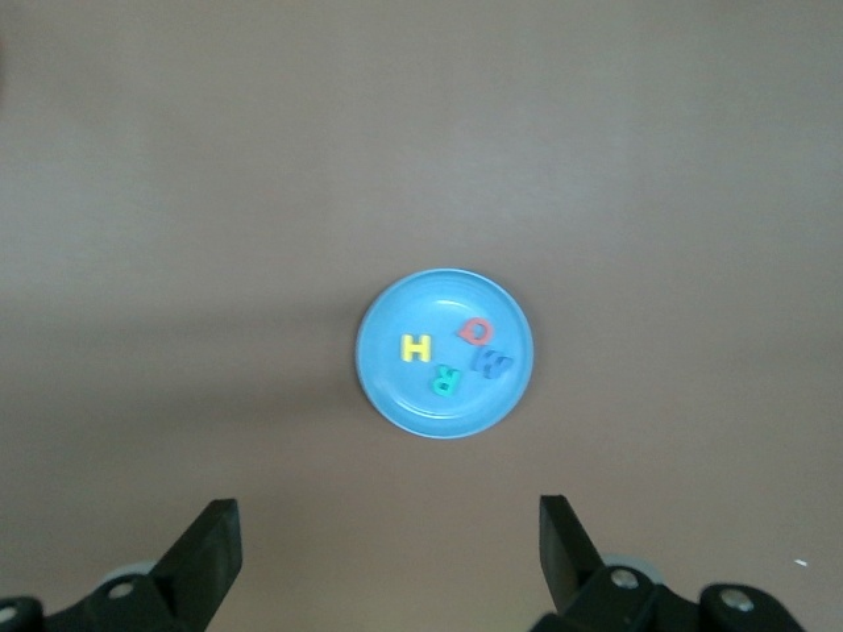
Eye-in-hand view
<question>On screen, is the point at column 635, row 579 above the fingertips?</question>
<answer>no</answer>
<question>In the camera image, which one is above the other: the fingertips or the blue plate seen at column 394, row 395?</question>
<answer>the blue plate seen at column 394, row 395</answer>
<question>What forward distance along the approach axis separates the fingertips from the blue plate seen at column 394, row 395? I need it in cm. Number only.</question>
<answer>42.7</answer>
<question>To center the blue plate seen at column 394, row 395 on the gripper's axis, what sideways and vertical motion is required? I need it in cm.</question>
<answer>left: 2.0, then down: 8.1</answer>
